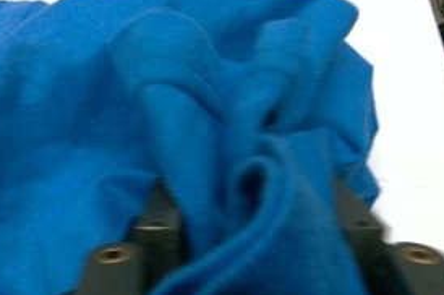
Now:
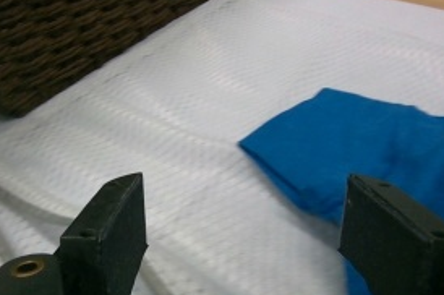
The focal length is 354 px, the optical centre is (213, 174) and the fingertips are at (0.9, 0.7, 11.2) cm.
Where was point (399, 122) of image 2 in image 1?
[5, 24]
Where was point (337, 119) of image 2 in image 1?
out of view
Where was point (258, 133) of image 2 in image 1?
out of view
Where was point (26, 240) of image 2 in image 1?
out of view
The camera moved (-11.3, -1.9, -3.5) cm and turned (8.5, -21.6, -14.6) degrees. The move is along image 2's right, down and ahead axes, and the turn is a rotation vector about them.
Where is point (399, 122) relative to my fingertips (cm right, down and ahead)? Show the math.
Match in image 1: (5, 24)
Lens distortion: small
Without the rotation = (5, 24) rotated by (-8.5, 21.6, 14.6) degrees = (193, 71)
Parallax in x = 193 - 399 = -206 px
Pixels from centre = 193 - 213 = -20 px
Depth = (focal length * move right - pixels from centre * move ahead) / parallax = (354 * (-11.3) - (-20) * (-3.5)) / (-206) = (-4000.2 - 70) / (-206) = -4070.2 / (-206) = 19.8 cm
Right of the camera = (x - centre x) * depth / focal length = (399 - 213) * 19.8 / 354 = 10.4 cm
Down from the camera = (y - centre y) * depth / focal length = (122 - 174) * 19.8 / 354 = -2.9 cm
From the fingertips = (right, down, depth) - fingertips = (10.4, -2.9, 19.8) - (0.9, 0.7, 11.2) = (9.5, -3.6, 8.6) cm
Between the fingers? no
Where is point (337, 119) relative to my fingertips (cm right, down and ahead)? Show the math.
Match in image 1: out of view, so can't triangulate
Depth by eye: about 21.6 cm
Right of the camera = (x - centre x) * depth / focal length = (337 - 213) * 21.6 / 354 = 7.6 cm
Down from the camera = (y - centre y) * depth / focal length = (119 - 174) * 21.6 / 354 = -3.4 cm
From the fingertips = (right, down, depth) - fingertips = (7.6, -3.4, 21.6) - (0.9, 0.7, 11.2) = (6.7, -4.1, 10.4) cm
Between the fingers? no
